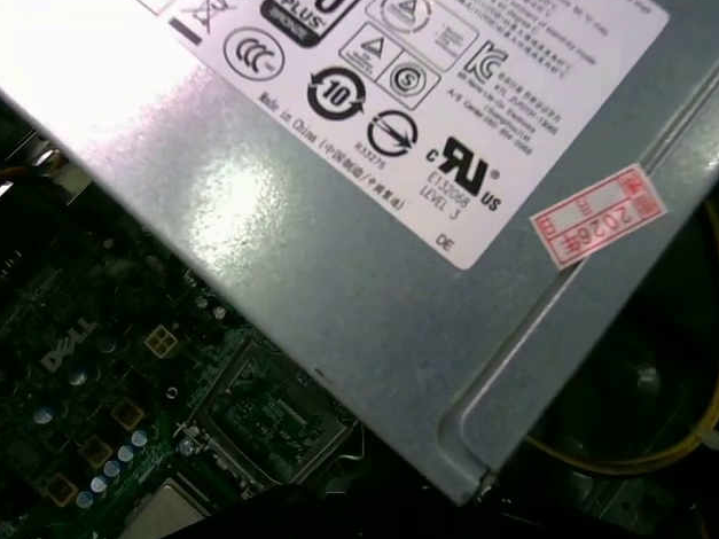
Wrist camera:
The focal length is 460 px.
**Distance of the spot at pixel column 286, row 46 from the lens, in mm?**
Depth: 55 millimeters.

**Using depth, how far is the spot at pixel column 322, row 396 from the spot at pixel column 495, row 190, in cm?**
Close to 14.9 centimeters.

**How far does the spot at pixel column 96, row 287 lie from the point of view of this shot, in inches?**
Close to 7.5 inches.

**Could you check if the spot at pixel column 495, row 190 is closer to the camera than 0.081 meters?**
Yes

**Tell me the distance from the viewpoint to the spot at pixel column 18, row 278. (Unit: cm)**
About 19.1 centimeters from the camera.

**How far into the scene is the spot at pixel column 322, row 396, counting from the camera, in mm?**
Somewhere near 185 millimeters.

